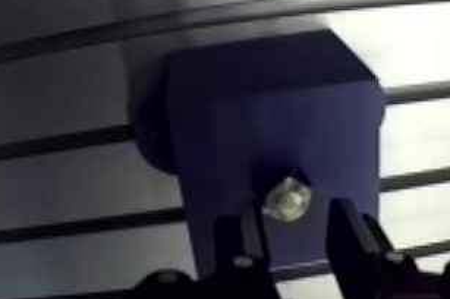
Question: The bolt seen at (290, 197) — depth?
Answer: 19.7 centimetres.

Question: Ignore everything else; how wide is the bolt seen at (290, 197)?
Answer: 1.6 centimetres.

